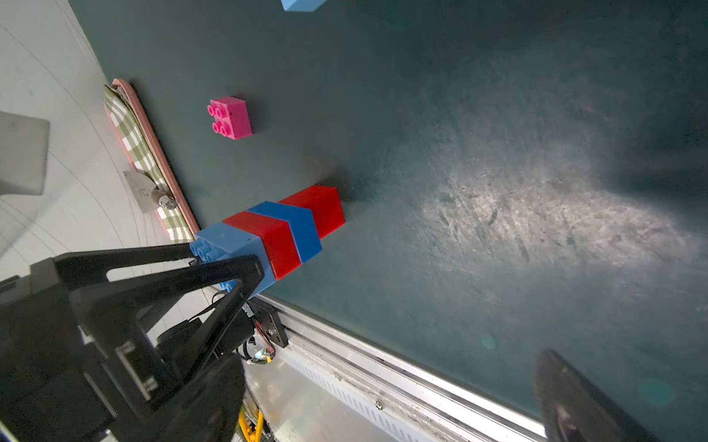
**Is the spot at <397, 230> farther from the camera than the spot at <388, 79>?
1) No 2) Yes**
2)

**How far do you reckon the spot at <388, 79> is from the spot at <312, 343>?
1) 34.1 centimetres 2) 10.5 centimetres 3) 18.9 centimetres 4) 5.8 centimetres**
1)

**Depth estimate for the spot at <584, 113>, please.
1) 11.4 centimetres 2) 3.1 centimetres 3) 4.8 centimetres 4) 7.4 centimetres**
1)

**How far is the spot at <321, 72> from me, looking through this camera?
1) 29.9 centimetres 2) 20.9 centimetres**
2)

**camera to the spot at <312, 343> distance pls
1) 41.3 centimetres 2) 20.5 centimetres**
1)

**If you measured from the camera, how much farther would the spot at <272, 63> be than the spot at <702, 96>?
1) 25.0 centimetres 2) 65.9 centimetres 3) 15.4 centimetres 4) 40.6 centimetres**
3)

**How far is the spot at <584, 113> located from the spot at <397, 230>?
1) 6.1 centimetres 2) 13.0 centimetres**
2)

